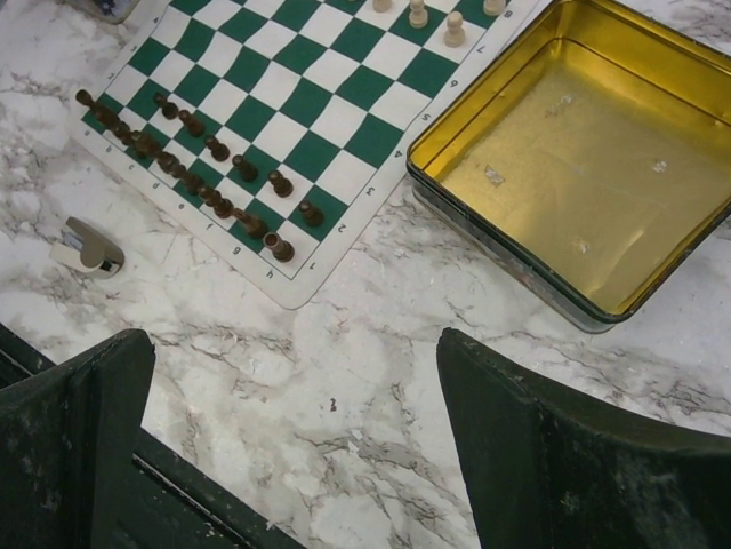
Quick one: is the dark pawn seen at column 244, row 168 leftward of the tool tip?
yes
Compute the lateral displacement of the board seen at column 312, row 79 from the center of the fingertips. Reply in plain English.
With respect to the gripper tips, the lateral displacement of the board seen at column 312, row 79 is 0.008m right.
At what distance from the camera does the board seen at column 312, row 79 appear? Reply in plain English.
Measured from the camera, the board seen at column 312, row 79 is 0.435m away.
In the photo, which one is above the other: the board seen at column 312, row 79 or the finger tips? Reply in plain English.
The board seen at column 312, row 79 appears above the finger tips in the photo.
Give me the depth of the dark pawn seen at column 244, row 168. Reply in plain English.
From where the picture was taken, the dark pawn seen at column 244, row 168 is about 0.415m away.
